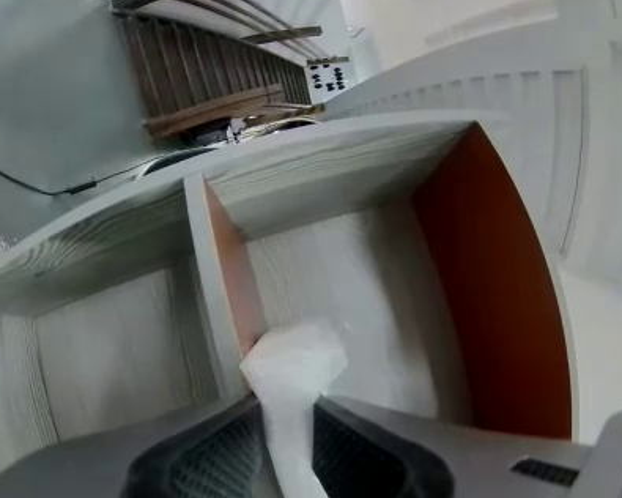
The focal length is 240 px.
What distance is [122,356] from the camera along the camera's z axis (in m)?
0.198

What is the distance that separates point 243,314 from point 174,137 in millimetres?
2591

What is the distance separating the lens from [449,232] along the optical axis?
23.2cm

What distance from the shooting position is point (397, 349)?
23.5 cm

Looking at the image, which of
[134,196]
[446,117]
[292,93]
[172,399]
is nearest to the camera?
[134,196]

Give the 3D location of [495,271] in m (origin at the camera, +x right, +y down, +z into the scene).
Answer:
(0.159, 0.015, 0.182)

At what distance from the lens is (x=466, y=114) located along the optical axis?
0.529 ft

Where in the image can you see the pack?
[296,361]

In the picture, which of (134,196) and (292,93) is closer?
(134,196)

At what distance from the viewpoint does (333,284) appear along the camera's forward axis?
24.9 centimetres

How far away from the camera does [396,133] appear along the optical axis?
15.6 cm

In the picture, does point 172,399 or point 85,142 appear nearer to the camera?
point 172,399

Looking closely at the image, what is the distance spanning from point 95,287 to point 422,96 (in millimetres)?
2738

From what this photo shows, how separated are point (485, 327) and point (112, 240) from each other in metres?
0.334

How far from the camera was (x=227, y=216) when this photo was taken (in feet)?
0.582

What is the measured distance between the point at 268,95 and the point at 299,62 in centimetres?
376.2

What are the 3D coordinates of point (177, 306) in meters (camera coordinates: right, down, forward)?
(-0.140, 0.058, 0.220)

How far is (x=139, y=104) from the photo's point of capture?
1329 millimetres
